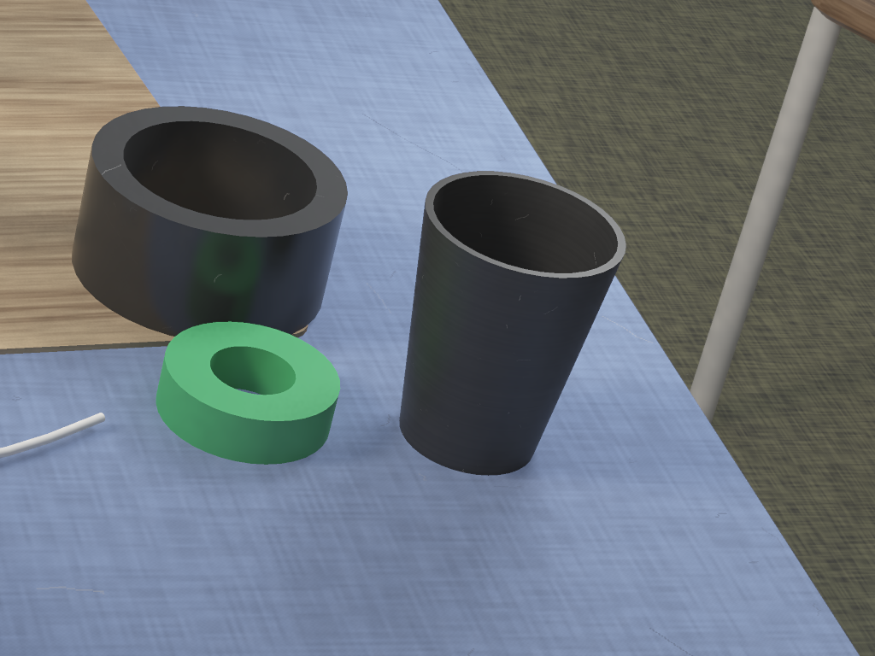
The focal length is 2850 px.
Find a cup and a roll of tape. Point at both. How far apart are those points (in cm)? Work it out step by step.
Cup: pixel (500, 314), depth ≈ 100.7 cm
Roll of tape: pixel (198, 253), depth ≈ 106.3 cm
Difference across the image ≈ 11.4 cm
Depth difference = 106.3 − 100.7 = 5.6 cm
Total distance = √(difference across the image² + depth difference²) = √(11.4² + 5.6²) = 12.7 cm
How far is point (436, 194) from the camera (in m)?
1.03
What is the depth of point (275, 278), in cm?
107.8
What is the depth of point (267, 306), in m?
1.08
